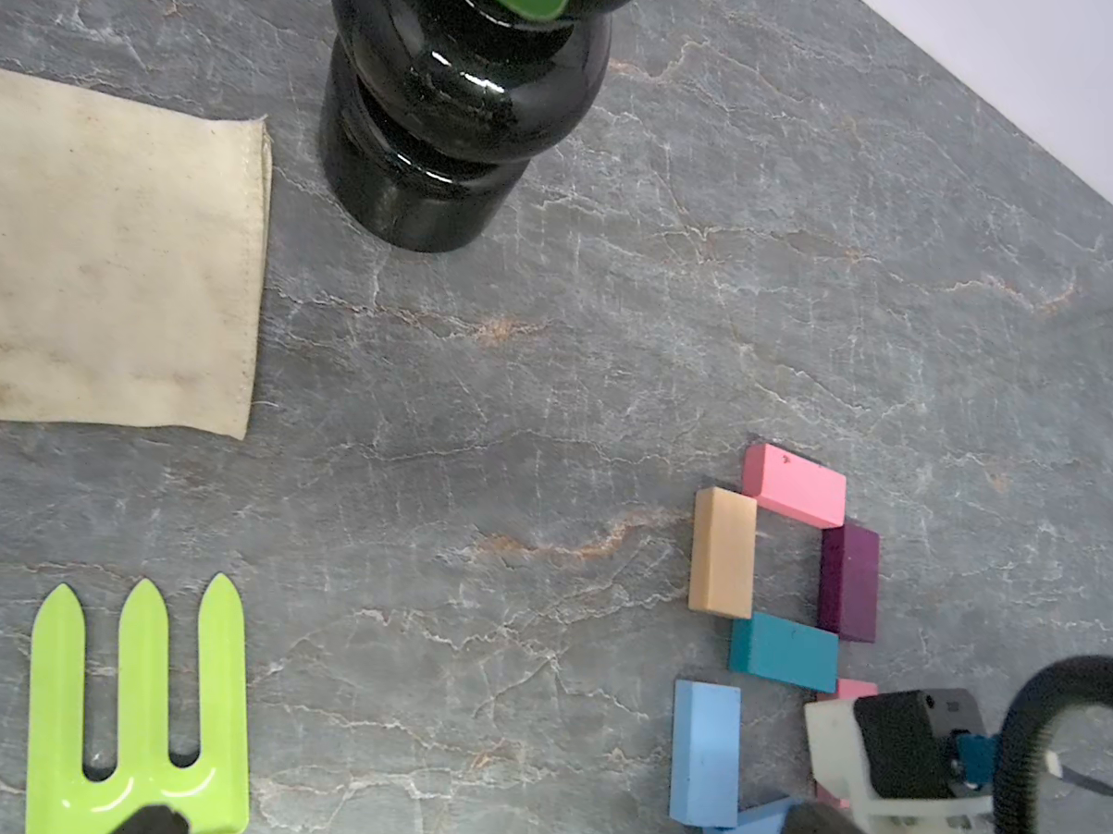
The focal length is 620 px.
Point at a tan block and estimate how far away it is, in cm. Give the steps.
Location: (723, 550)
Endpoints: (720, 615), (726, 491)
Apparent span = sqrt((726 - 720)**2 + (615 - 491)**2) = 124 px
True span ~ 6.0 cm
Distance from the camera = focal length * true span / apparent span = 620 * 6.0 / 124 = 30.0 cm
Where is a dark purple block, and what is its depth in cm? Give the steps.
Location: (849, 582)
Endpoints: (846, 640), (851, 522)
Apparent span = sqrt((851 - 846)**2 + (640 - 522)**2) = 118 px
True span ~ 6.2 cm
Distance from the camera = focal length * true span / apparent span = 620 * 6.2 / 118 = 32.6 cm
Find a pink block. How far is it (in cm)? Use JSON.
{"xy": [797, 485], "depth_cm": 34.3}
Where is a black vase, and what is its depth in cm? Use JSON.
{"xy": [459, 102], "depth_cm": 21.1}
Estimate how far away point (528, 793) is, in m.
0.27
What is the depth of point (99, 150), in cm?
24.8
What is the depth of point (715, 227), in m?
0.37
